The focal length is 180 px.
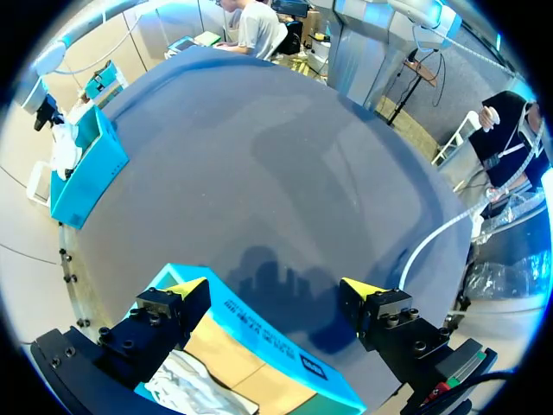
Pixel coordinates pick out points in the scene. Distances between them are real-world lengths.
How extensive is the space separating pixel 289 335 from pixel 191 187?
37.2cm

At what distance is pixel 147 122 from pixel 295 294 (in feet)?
2.210

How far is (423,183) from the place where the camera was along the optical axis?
1.319ft

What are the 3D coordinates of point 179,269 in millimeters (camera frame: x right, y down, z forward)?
(-123, 74, 205)

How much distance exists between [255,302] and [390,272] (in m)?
0.294

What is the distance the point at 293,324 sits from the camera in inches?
11.68

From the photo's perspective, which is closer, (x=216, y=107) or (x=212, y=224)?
(x=212, y=224)

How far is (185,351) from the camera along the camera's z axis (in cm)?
26.1

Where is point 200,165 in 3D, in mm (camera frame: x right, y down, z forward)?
(-177, -109, 398)

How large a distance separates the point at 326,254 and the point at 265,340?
7.79 inches

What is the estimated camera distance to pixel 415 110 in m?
1.518

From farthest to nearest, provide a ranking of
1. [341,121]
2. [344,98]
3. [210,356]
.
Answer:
[344,98] > [341,121] > [210,356]

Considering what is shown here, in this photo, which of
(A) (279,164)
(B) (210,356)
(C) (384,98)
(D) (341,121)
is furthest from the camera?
(C) (384,98)

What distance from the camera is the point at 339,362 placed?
0.266 metres

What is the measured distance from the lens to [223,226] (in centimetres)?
35.4

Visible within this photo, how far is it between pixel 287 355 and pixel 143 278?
33.3 centimetres

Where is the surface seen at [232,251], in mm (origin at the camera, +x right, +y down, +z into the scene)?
(-81, 76, 339)

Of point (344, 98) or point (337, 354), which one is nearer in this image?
point (337, 354)

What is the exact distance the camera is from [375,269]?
331mm

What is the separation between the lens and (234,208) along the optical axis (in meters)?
0.366

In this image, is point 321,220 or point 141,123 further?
point 141,123

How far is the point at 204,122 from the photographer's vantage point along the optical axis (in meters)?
0.443

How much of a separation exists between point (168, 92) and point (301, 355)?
88.6 centimetres
